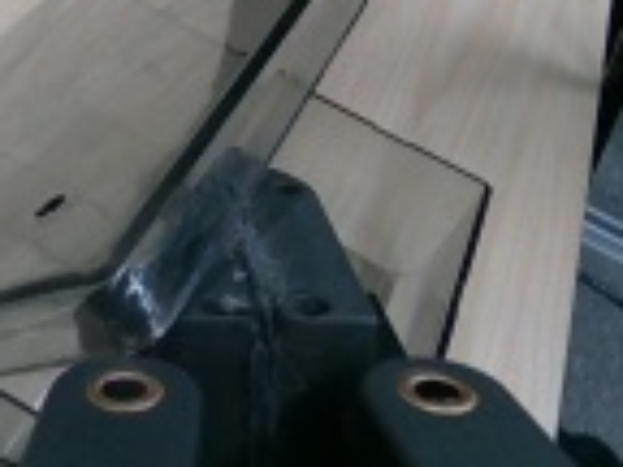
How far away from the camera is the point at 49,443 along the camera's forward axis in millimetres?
65

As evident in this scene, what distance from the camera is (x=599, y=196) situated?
1.486 metres

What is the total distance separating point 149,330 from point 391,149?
0.193m

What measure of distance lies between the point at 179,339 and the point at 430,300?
20.4cm

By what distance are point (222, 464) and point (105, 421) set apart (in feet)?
0.050

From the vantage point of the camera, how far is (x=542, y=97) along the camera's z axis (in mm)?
401

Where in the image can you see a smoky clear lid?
(88, 127)

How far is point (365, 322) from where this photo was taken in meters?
0.083

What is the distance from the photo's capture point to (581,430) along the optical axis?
1191mm

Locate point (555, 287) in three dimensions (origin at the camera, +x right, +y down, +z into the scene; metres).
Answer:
(0.077, 0.017, 0.324)

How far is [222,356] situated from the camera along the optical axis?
81 millimetres

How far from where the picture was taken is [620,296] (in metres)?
1.373

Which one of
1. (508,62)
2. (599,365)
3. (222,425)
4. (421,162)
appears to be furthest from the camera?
(599,365)

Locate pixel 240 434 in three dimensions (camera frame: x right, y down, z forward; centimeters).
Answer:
(-0.6, 1.7, 8.1)

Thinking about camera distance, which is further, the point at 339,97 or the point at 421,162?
the point at 339,97

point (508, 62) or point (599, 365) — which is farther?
point (599, 365)

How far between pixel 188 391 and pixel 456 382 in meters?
0.021

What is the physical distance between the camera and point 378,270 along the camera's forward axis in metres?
0.292
